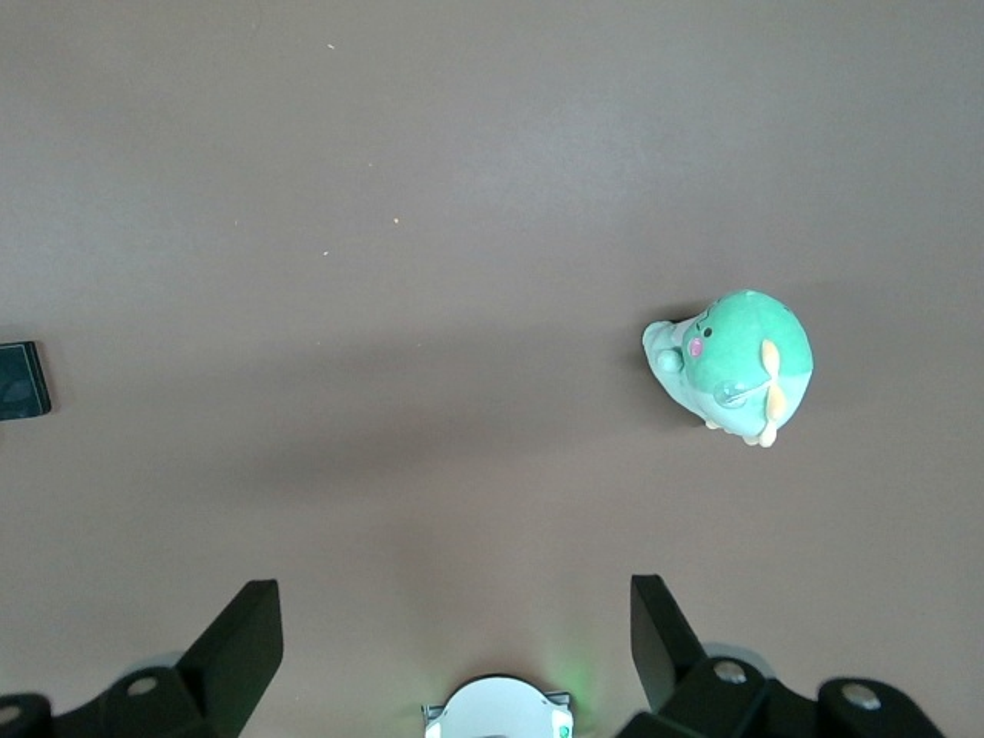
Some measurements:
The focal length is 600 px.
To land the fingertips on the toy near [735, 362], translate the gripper 20.6 cm right, 3.1 cm up and 31.6 cm forward.
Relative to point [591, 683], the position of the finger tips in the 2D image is higher.
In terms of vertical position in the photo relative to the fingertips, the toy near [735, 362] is further up.
